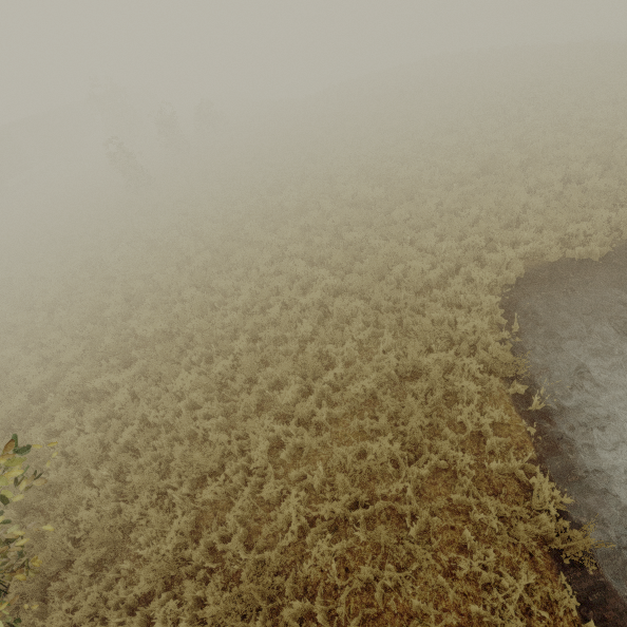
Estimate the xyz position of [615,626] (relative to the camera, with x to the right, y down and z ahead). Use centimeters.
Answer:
(350, 361, 398)

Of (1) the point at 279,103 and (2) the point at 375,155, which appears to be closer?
(2) the point at 375,155

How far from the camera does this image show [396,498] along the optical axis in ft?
18.0

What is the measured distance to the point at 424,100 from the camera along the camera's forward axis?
2243 centimetres

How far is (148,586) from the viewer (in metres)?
5.02

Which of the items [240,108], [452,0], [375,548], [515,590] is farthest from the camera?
[452,0]

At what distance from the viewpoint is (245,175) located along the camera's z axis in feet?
62.8

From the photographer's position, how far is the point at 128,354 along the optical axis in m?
9.77

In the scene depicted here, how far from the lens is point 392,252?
381 inches

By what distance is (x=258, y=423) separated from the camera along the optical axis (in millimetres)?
6652

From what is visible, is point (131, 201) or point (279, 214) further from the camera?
point (131, 201)

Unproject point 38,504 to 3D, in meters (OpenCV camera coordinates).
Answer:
(-5.47, 3.78, 6.89)

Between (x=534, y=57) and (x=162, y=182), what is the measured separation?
92.4 ft

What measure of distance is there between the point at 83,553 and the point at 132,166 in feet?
68.8

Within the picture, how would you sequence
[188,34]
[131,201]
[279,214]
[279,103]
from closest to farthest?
[279,214] < [131,201] < [279,103] < [188,34]

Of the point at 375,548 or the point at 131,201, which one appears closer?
the point at 375,548

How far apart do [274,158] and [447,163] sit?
10.2 metres

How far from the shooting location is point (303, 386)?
728 centimetres

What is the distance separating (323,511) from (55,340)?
10380 millimetres

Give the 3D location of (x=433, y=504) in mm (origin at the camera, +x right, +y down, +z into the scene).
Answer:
(1780, 2814, 5071)
